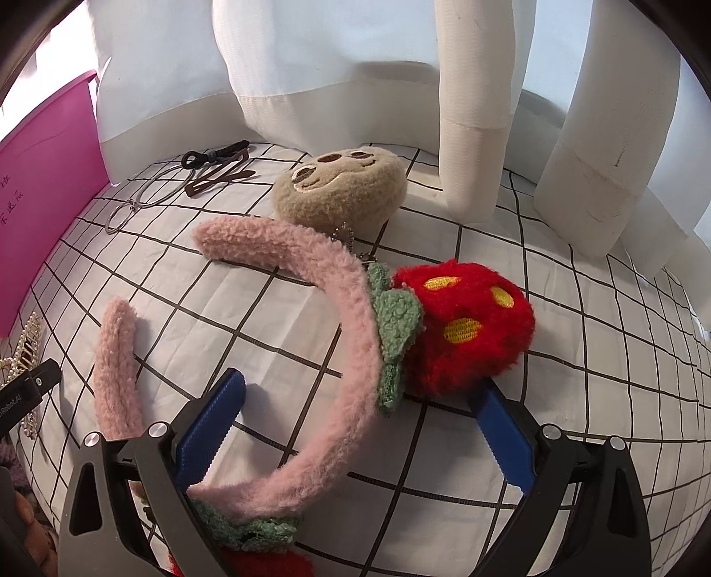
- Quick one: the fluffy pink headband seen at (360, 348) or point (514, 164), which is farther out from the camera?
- Point (514, 164), it's more distant.
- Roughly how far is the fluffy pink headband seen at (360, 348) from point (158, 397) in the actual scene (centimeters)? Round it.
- About 11 cm apart.
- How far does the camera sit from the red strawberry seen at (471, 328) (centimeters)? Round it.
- The depth is 9 cm.
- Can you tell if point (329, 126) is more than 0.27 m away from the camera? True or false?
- False
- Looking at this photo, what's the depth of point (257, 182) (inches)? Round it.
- Maybe 8 in.
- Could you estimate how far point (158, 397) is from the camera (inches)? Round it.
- Point (158, 397) sits about 4 in away.
